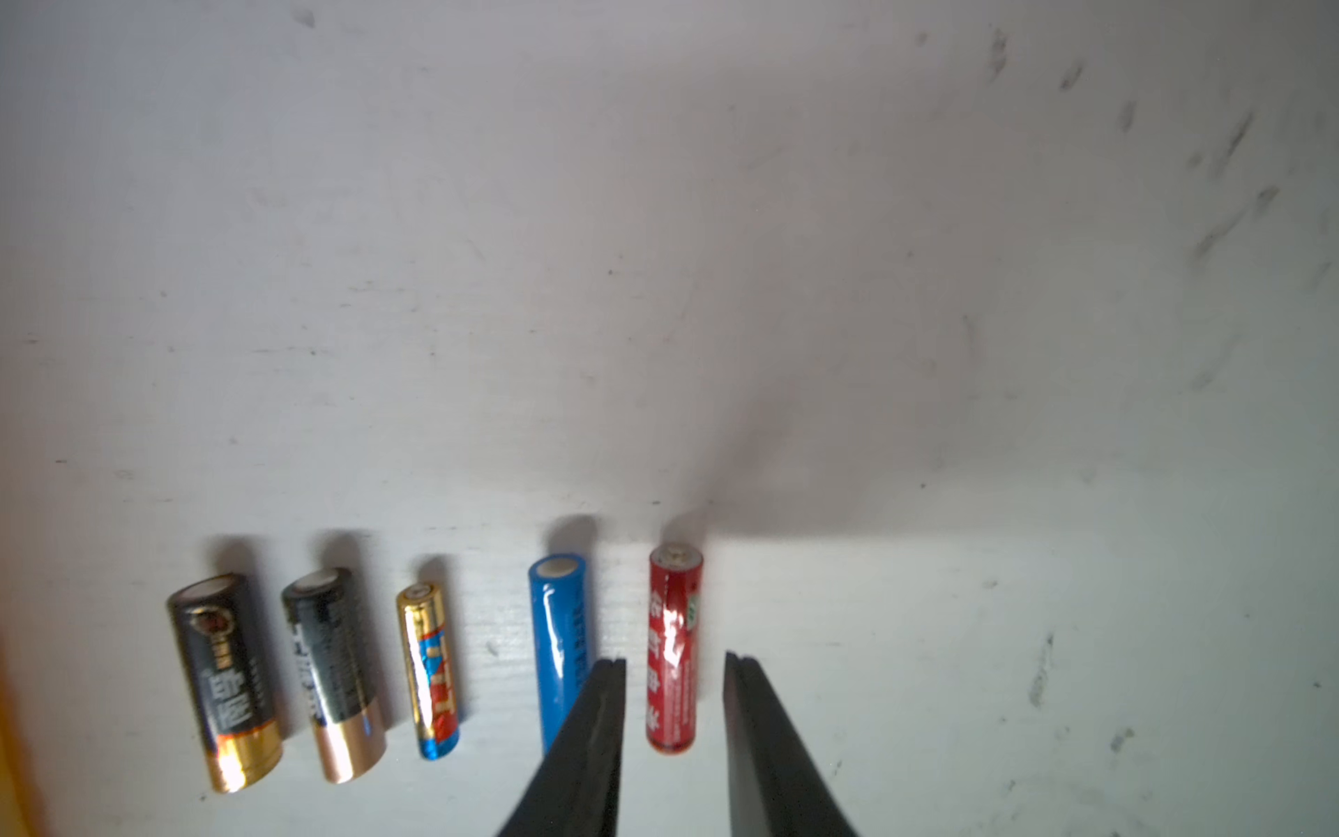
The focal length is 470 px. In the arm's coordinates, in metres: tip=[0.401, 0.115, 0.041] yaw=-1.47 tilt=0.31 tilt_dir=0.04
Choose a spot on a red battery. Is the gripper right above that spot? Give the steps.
Red battery: pixel (676, 616)
Where the gripper would land: (668, 635)
Offset right in the image ≈ 0.002 m
Offset up in the image ≈ 0.005 m
Image right, in the arm's axes = (cos(yaw), sin(yaw)) = (cos(-1.47), sin(-1.47)) = (0.101, -0.995)
Image up, in the arm's axes = (-sin(yaw), cos(yaw)) = (0.995, 0.101)
Move = offset right × image right + offset up × image up = 0.002 × (0.101, -0.995) + 0.005 × (0.995, 0.101) = (0.005, -0.001) m
Target = tip + move = (0.401, 0.115) + (0.005, -0.001) = (0.406, 0.114) m
Length of the move = √(0.005² + (-0.001)²) = 0.005 m
Lined up (within 0.02 m)? 0.005 < 0.02, so yes
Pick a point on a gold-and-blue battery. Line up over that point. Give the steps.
Gold-and-blue battery: pixel (432, 674)
Where the gripper would land: (668, 635)
Offset right in the image ≈ -0.058 m
Offset up in the image ≈ -0.012 m
Image right, in the arm's axes = (cos(yaw), sin(yaw)) = (cos(-1.47), sin(-1.47)) = (0.101, -0.995)
Image up, in the arm's axes = (-sin(yaw), cos(yaw)) = (0.995, 0.101)
Move = offset right × image right + offset up × image up = -0.058 × (0.101, -0.995) + (-0.012) × (0.995, 0.101) = (-0.018, 0.056) m
Target = tip + move = (0.401, 0.115) + (-0.018, 0.056) = (0.383, 0.171) m
Length of the move = √((-0.018)² + 0.056²) = 0.059 m
Lined up already (within 0.02 m)? 0.059 ≥ 0.02, so no
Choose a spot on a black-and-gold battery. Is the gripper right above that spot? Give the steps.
Black-and-gold battery: pixel (224, 681)
Where the gripper would land: (668, 635)
Offset right in the image ≈ -0.105 m
Offset up in the image ≈ -0.012 m
Image right, in the arm's axes = (cos(yaw), sin(yaw)) = (cos(-1.47), sin(-1.47)) = (0.101, -0.995)
Image up, in the arm's axes = (-sin(yaw), cos(yaw)) = (0.995, 0.101)
Move = offset right × image right + offset up × image up = -0.105 × (0.101, -0.995) + (-0.012) × (0.995, 0.101) = (-0.023, 0.103) m
Target = tip + move = (0.401, 0.115) + (-0.023, 0.103) = (0.378, 0.218) m
Length of the move = √((-0.023)² + 0.103²) = 0.106 m
Lined up (within 0.02 m)? 0.106 ≥ 0.02, so no
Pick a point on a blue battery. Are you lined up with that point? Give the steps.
Blue battery: pixel (557, 630)
Where the gripper would land: (668, 635)
Offset right in the image ≈ -0.025 m
Offset up in the image ≈ 0.002 m
Image right, in the arm's axes = (cos(yaw), sin(yaw)) = (cos(-1.47), sin(-1.47)) = (0.101, -0.995)
Image up, in the arm's axes = (-sin(yaw), cos(yaw)) = (0.995, 0.101)
Move = offset right × image right + offset up × image up = -0.025 × (0.101, -0.995) + 0.002 × (0.995, 0.101) = (-0.001, 0.025) m
Target = tip + move = (0.401, 0.115) + (-0.001, 0.025) = (0.400, 0.140) m
Length of the move = √((-0.001)² + 0.025²) = 0.025 m
Lined up (within 0.02 m)? 0.025 ≥ 0.02, so no
